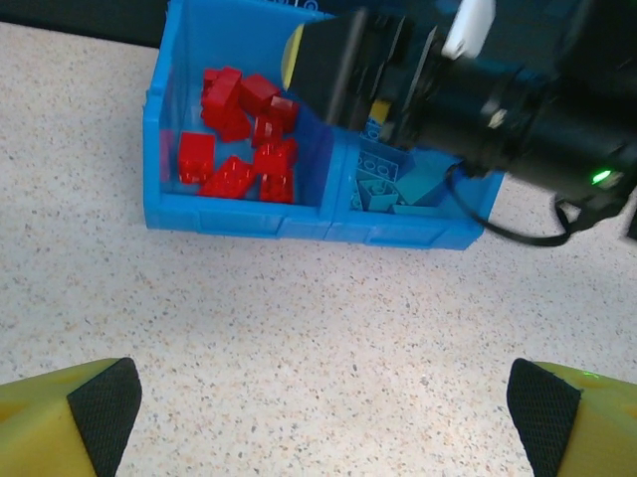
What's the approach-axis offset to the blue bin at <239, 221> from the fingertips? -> Approx. 225 millimeters.
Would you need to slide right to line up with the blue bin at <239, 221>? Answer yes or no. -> No.
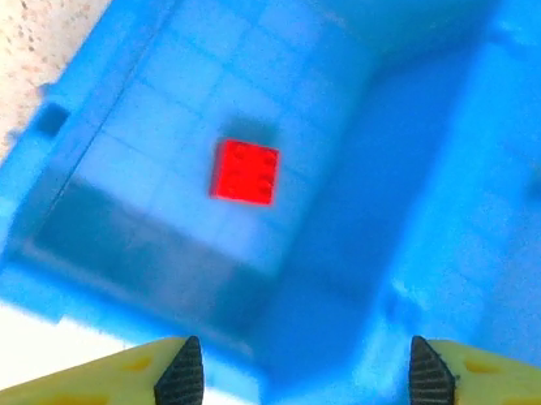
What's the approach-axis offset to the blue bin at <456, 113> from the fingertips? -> Approx. 144 millimeters.
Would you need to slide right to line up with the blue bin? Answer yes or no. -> Yes.
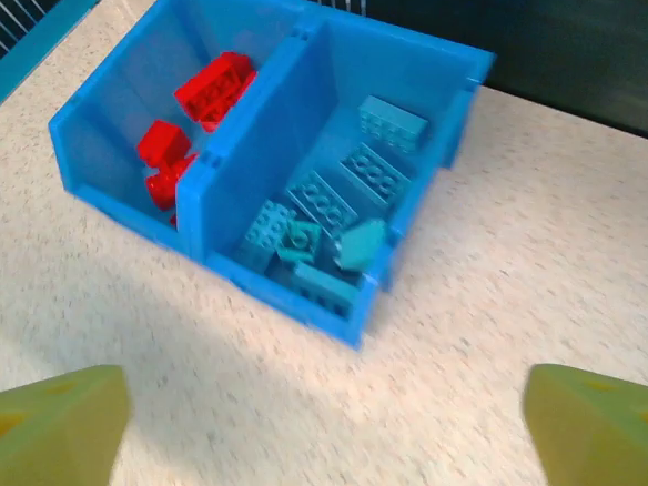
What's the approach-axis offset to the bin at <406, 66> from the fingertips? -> Approx. 324 millimeters.
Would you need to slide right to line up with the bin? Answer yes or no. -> Yes.
